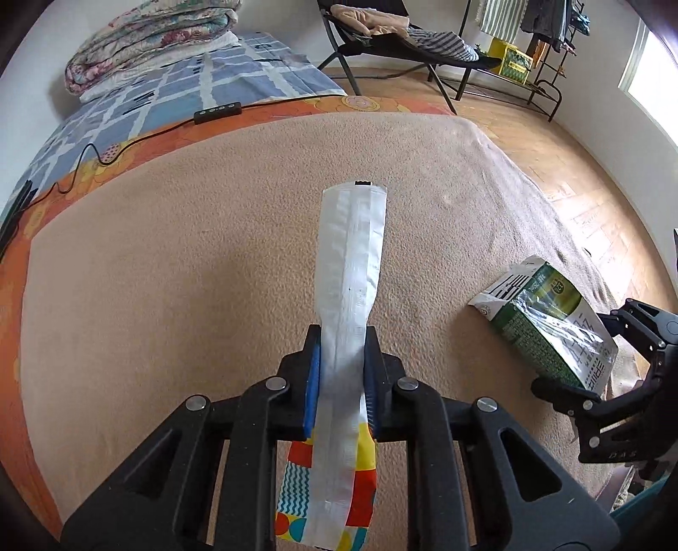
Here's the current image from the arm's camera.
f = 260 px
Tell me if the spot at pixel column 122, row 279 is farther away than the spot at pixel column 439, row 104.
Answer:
no
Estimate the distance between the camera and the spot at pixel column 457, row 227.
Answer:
~21.0 centimetres
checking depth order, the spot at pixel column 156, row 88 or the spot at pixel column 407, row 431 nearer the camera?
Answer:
the spot at pixel column 407, row 431
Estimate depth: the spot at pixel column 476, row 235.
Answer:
~20.9 centimetres
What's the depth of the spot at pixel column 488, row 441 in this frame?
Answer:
~4.9 centimetres
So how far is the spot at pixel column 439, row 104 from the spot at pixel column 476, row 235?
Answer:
~132.6 centimetres
